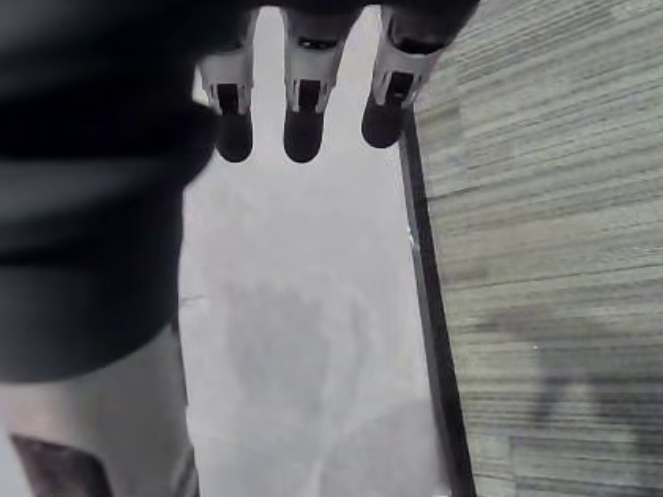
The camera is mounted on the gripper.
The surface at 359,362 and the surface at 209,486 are 241 mm apart.
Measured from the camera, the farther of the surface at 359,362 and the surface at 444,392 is the surface at 444,392.
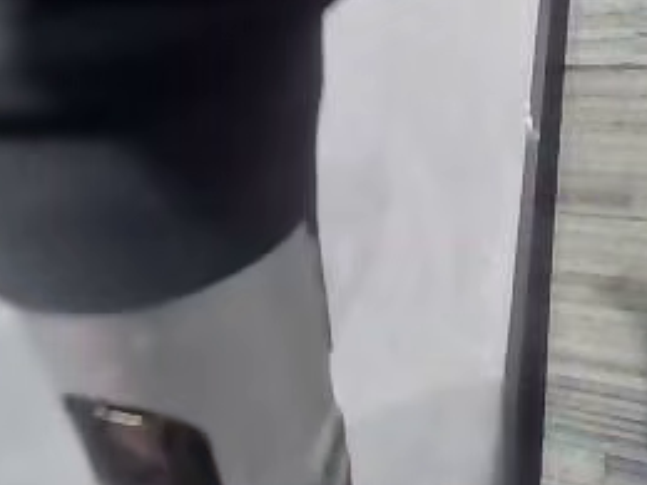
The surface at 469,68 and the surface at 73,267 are 560 mm apart.
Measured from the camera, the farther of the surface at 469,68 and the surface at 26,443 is the surface at 469,68.
